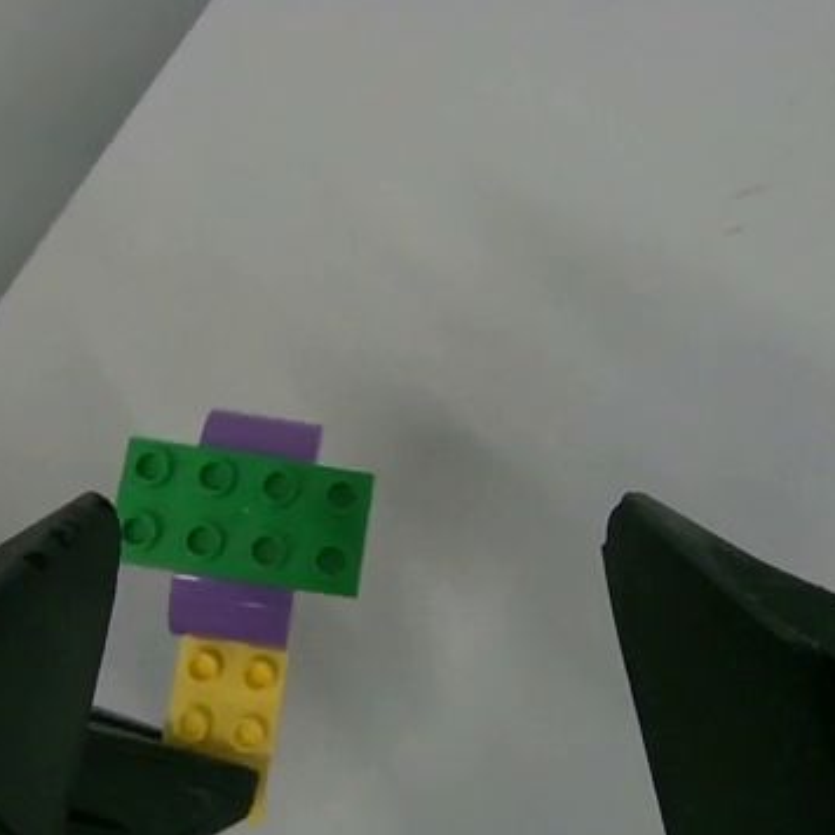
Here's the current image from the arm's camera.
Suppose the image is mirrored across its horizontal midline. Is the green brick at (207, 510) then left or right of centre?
left
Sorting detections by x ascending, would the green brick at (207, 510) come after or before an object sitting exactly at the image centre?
before
